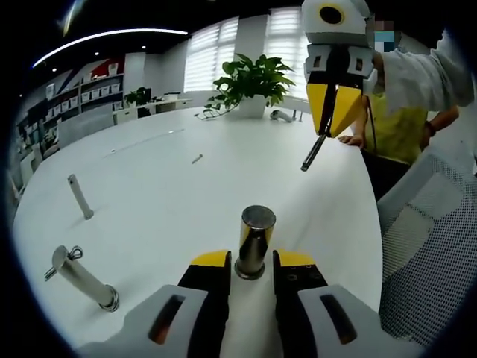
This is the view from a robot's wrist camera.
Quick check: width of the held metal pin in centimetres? 1.8 centimetres.
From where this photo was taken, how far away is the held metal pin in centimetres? 8.5 centimetres.
